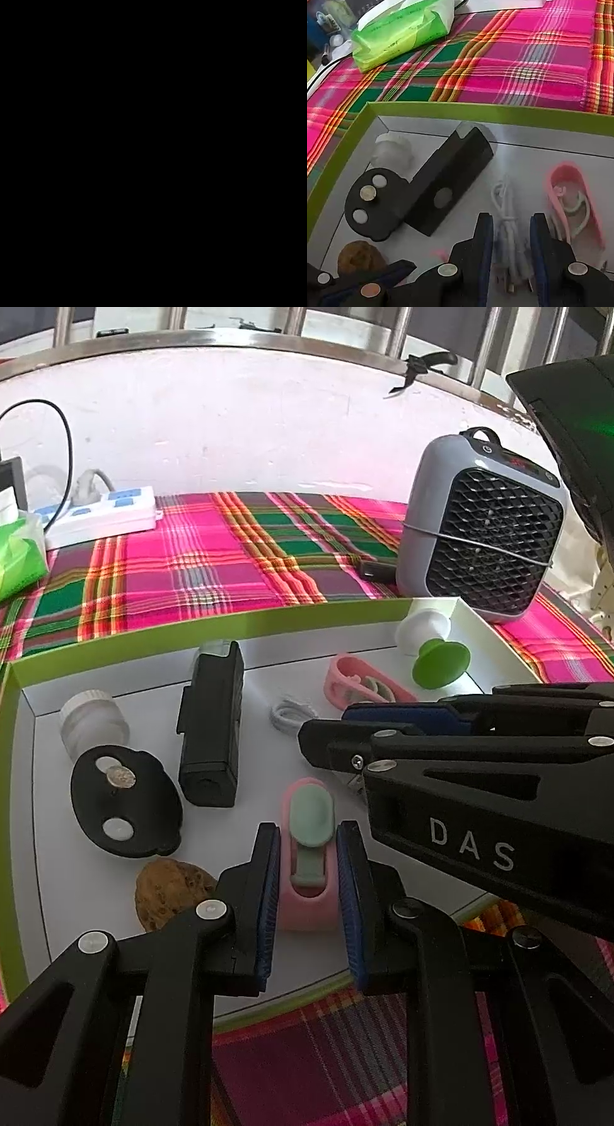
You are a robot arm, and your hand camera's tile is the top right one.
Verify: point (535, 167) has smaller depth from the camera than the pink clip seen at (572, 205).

No

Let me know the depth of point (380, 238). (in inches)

5.6 inches

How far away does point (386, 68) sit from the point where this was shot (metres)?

0.295 metres

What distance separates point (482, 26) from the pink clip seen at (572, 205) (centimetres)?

25.1 centimetres

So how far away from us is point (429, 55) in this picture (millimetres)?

272 millimetres

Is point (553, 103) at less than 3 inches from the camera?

No

